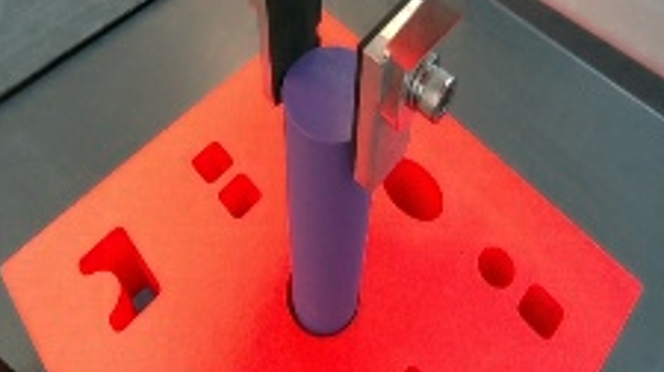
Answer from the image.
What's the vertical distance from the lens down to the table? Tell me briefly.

The camera is at 25.0 cm.

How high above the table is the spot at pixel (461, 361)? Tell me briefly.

It's 4.9 cm up.

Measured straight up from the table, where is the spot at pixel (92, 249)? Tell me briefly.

It's 4.7 cm up.

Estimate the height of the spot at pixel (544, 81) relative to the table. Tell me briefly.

Its height is 0.0 cm.

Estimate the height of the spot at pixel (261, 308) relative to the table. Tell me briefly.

Its height is 4.9 cm.

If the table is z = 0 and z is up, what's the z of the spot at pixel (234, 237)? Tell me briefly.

It's 4.8 cm up.

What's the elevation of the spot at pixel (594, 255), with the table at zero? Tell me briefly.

It's 4.9 cm up.

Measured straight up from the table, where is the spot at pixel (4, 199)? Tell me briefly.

Its height is 0.0 cm.

